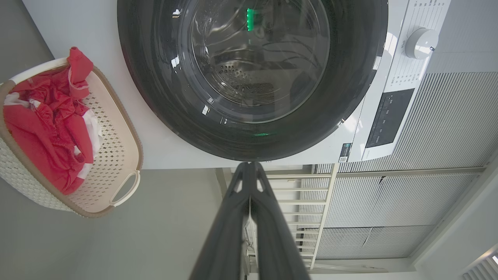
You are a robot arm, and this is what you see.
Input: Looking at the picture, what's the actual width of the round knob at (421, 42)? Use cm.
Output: It's about 5.5cm across.
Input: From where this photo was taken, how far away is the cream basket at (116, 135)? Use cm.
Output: About 48.9cm from the camera.
